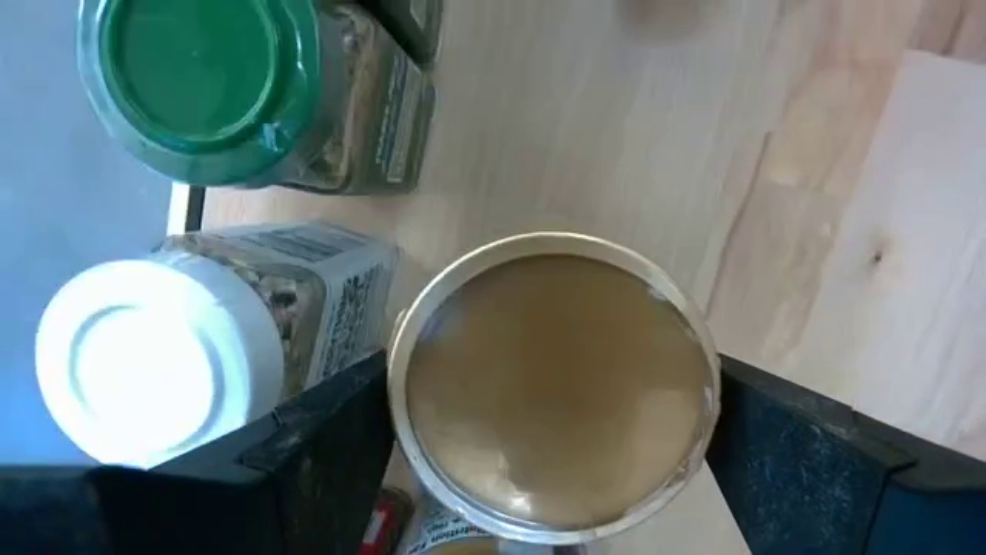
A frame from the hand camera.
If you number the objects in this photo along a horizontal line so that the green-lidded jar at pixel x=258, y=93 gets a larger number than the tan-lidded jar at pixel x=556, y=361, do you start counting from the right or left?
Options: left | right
right
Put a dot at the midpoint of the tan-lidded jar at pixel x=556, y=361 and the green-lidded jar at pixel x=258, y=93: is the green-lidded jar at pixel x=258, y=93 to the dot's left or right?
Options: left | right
left
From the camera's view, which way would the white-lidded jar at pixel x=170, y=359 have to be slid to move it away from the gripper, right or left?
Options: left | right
left
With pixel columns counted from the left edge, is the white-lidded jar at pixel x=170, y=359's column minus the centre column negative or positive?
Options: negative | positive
negative
